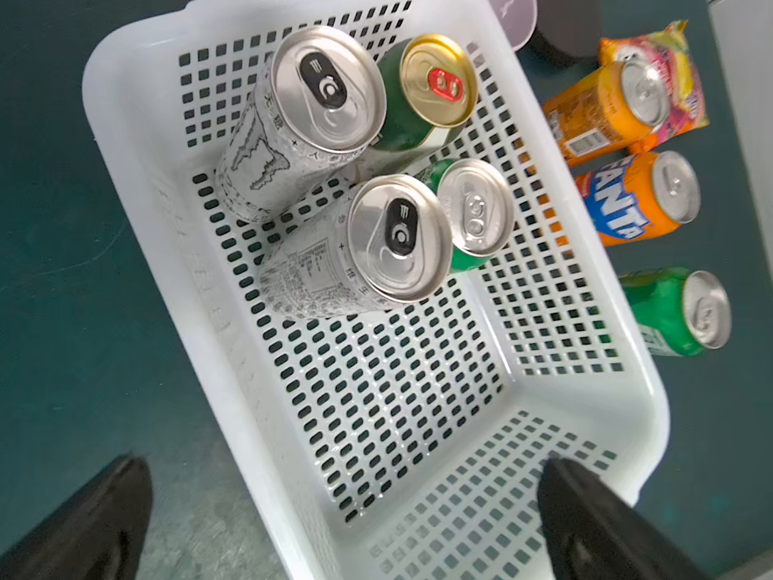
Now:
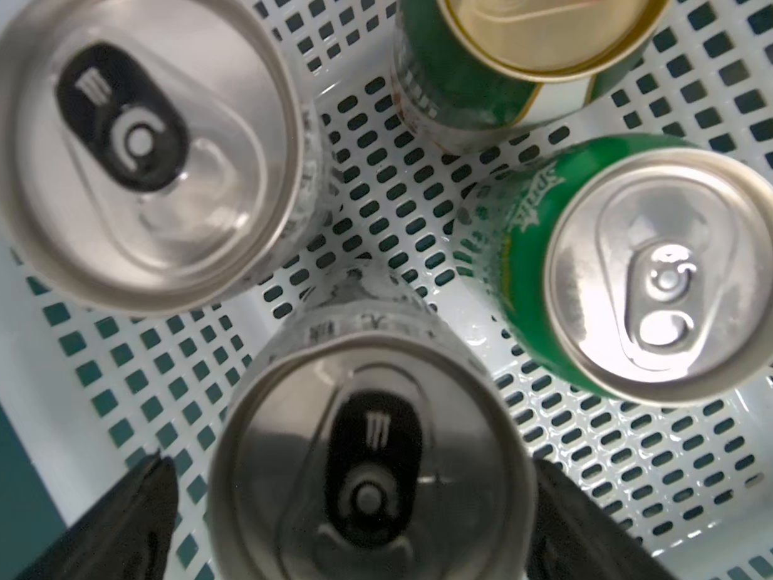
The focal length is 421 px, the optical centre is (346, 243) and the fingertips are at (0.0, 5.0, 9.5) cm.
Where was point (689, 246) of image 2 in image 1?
[479, 197]
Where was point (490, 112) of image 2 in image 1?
[410, 140]
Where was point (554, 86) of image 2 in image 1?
[438, 128]
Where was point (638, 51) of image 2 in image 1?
[463, 125]
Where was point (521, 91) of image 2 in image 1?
[426, 128]
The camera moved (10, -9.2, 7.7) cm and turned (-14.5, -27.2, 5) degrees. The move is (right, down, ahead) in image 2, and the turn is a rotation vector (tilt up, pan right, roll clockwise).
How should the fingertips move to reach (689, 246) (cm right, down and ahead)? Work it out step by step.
In image 1: (479, 197)
Lens distortion: small
Corrected for the turn = (479, 197) rotated by (14.5, 27.2, -5) degrees = (777, 14)
Shift in y = 14 - 246 = -232 px
Pixels from centre = 14 - 243 = -229 px
Depth = (focal length * move down - pixels from centre * move ahead) / shift = (421 * (-9.2) - (-229) * 7.7) / (-232) = (-3873.2 - (-1763.3)) / (-232) = -2109.9 / (-232) = 9.1 cm
Right of the camera = (x - centre x) * depth / focal length = (689 - 346) * 9.1 / 421 = 7.4 cm
Down from the camera = (y - centre y) * depth / focal length = (246 - 243) * 9.1 / 421 = 0.1 cm
From the fingertips = (right, down, depth) - fingertips = (7.4, 0.1, 9.1) - (0.0, 5.0, 9.5) = (7.4, -4.9, -0.4) cm
Between the fingers? no
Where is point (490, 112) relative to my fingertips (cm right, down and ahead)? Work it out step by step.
In image 1: (410, 140)
Lens distortion: small
Corrected for the turn = (410, 140) rotated by (14.5, 27.2, -5) degrees = (656, -44)
Shift in x = 656 - 490 = 166 px
Pixels from centre = 656 - 346 = 310 px
Depth = (focal length * move right - pixels from centre * move ahead) / shift = (421 * 10 - 310 * 7.7) / 166 = (4210 - 2387) / 166 = 1823 / 166 = 11.0 cm
Right of the camera ≈ 3.8 cm
Down from the camera ≈ -3.2 cm
From the fingertips = (right, down, depth) - fingertips = (3.8, -3.2, 11.0) - (0.0, 5.0, 9.5) = (3.8, -8.2, 1.5) cm
Between the fingers? no
